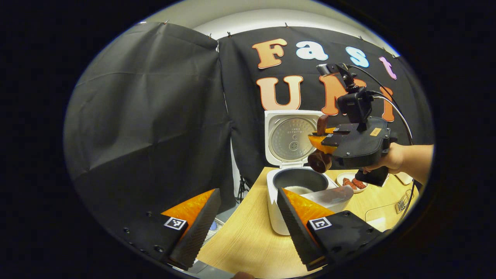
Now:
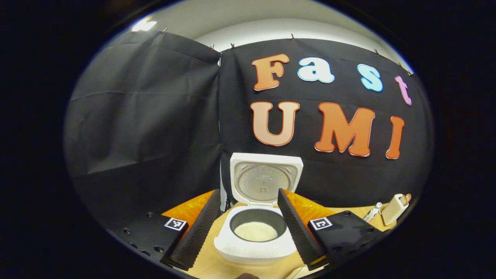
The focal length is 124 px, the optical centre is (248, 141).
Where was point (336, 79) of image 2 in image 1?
[330, 57]
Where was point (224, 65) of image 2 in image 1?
[223, 50]
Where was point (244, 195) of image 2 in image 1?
[276, 155]
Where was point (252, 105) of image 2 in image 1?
[258, 81]
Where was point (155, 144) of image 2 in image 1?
[168, 123]
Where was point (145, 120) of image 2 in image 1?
[157, 99]
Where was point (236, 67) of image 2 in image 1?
[236, 51]
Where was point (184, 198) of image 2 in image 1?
[202, 181]
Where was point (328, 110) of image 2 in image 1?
[327, 81]
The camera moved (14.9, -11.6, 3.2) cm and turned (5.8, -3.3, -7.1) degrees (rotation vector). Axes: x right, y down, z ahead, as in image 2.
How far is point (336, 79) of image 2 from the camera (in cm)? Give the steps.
Same point in image 1: (330, 57)
Lens distortion: too large to triangulate
Depth ≈ 50.4 cm
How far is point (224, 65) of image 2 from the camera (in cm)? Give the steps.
Same point in image 1: (223, 50)
Lens distortion: too large to triangulate
Depth ≈ 87.8 cm
